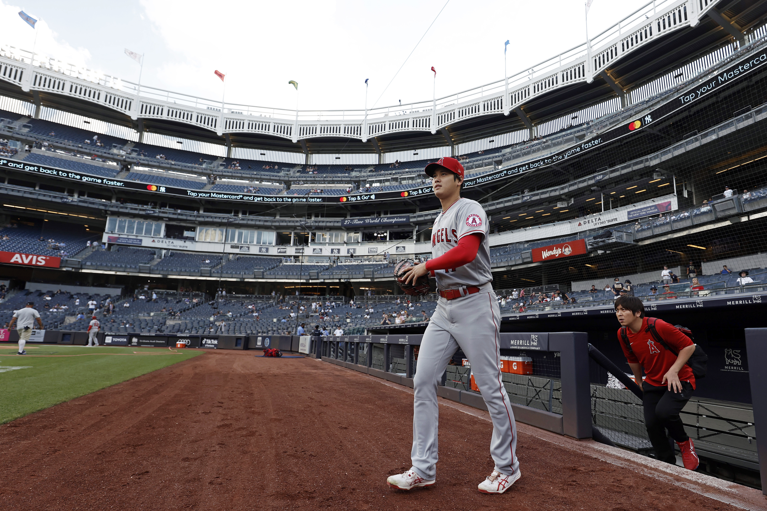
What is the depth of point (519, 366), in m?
5.742
